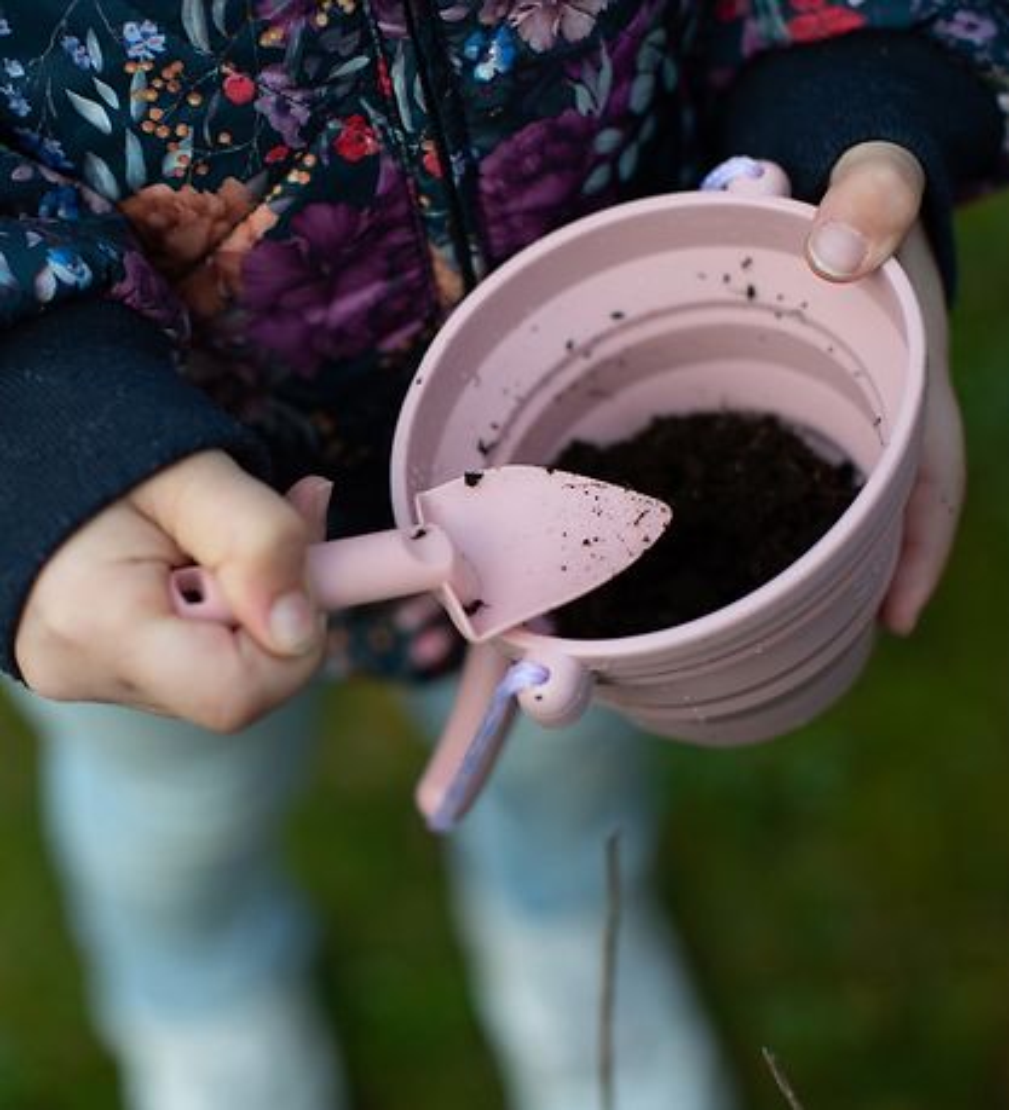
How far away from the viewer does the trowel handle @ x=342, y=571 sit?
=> approximately 0.60 meters
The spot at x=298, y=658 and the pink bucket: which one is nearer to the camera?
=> the spot at x=298, y=658
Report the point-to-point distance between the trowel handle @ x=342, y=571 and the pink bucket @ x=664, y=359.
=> approximately 0.15 meters
